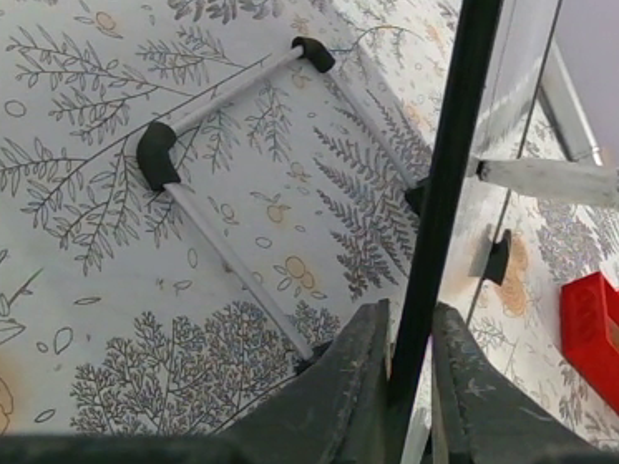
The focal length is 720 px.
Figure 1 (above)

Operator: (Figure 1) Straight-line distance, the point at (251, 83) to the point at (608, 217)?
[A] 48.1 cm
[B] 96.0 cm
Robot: A
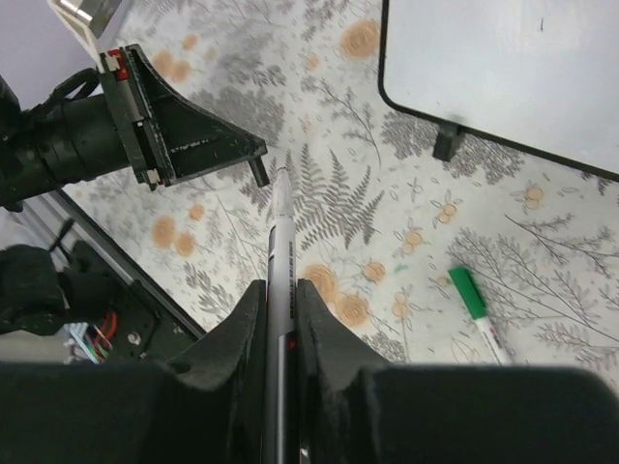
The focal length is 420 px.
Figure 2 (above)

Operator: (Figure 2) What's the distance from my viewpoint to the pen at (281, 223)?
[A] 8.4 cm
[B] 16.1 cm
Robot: B
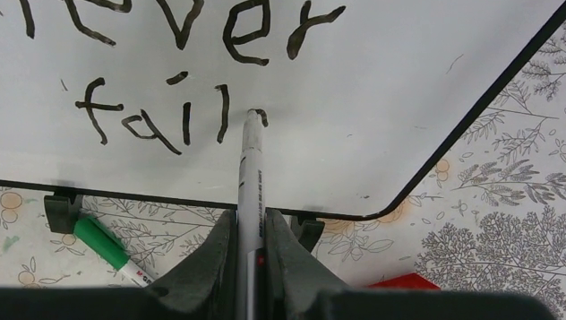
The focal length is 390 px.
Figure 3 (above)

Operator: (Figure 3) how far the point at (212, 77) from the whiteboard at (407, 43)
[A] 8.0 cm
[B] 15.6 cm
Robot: A
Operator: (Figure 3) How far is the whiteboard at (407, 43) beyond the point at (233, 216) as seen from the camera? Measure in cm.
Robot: 2.6 cm
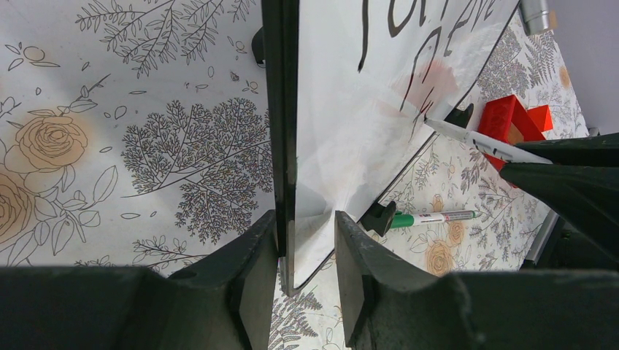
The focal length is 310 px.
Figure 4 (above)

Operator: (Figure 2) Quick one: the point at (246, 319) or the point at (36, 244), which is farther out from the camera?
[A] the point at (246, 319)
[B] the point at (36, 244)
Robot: B
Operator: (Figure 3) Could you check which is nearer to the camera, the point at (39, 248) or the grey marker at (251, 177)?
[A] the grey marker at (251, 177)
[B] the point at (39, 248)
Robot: A
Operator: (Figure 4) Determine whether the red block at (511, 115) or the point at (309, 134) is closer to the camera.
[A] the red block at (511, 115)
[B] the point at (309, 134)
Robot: B
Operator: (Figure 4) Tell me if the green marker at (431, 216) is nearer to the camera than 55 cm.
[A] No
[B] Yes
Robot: B
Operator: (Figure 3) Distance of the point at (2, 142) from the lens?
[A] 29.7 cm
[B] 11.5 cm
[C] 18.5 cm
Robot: C
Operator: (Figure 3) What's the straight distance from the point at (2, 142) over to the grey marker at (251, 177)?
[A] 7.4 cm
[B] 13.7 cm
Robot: B
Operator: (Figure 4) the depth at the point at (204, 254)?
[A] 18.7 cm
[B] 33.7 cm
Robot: A
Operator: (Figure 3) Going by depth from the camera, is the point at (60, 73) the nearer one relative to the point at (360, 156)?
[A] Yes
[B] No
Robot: A
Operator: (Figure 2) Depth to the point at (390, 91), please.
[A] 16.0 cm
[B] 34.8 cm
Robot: B
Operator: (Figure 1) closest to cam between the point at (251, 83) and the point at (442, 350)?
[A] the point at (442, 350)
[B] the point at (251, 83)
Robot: A
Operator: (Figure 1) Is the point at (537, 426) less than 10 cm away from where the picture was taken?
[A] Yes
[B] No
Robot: A
